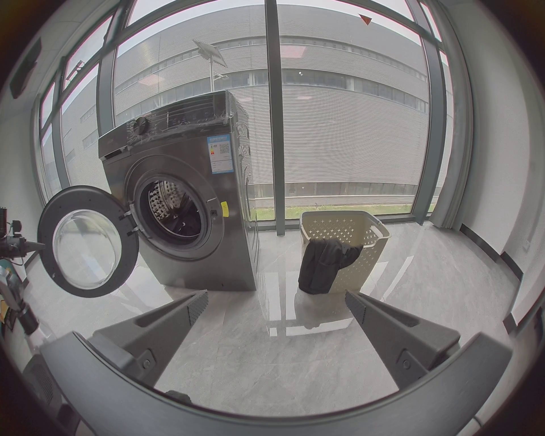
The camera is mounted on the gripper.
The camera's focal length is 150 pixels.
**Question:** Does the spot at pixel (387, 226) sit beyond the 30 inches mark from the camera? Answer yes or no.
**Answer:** Yes.

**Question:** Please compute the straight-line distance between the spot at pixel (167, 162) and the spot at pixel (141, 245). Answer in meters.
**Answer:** 0.461

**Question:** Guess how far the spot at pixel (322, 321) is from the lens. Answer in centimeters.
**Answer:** 55.4

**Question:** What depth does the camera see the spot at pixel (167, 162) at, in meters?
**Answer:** 0.396

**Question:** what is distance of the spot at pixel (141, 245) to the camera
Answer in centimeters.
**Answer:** 56.1

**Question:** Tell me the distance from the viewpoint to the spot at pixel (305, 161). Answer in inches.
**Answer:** 39.4

